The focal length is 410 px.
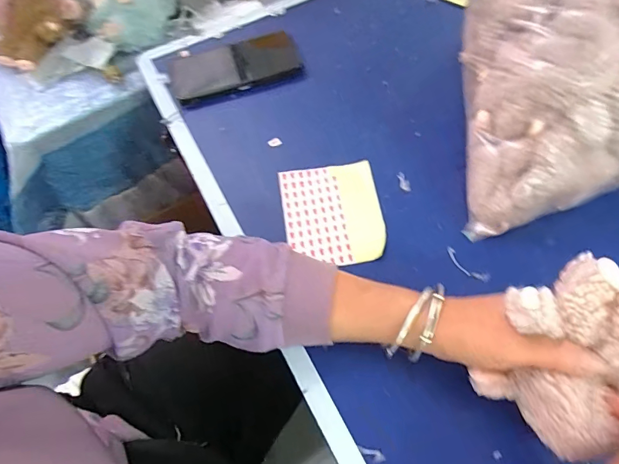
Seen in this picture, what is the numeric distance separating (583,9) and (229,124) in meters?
0.373

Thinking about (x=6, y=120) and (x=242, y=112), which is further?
(x=6, y=120)

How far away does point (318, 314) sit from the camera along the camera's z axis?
0.331 metres

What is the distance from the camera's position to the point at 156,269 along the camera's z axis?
32.3 centimetres

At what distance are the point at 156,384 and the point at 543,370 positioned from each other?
0.414 m

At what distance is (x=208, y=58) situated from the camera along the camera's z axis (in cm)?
55.9

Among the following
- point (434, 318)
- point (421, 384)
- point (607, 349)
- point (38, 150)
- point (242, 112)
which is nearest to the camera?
point (607, 349)

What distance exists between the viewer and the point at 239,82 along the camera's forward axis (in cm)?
52.9

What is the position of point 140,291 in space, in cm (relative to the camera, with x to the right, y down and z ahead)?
(-12.1, 4.3, 30.9)

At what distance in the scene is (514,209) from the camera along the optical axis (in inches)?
14.92

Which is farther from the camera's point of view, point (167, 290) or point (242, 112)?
point (242, 112)

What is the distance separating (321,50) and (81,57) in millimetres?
337

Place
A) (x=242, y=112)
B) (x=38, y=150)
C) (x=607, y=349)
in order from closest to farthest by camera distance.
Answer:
(x=607, y=349) < (x=242, y=112) < (x=38, y=150)

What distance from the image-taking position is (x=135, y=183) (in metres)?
0.690

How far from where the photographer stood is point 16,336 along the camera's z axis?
0.245m

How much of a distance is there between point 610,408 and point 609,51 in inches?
10.75

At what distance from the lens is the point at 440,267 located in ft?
1.281

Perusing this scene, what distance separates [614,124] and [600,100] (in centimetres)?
2.5

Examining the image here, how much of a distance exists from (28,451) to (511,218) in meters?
0.407

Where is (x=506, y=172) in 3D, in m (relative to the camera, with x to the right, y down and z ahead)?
(0.187, -0.056, 0.376)

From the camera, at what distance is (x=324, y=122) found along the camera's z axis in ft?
1.623

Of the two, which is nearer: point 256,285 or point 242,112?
point 256,285

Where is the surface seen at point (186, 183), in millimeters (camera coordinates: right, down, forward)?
(-210, -85, 731)
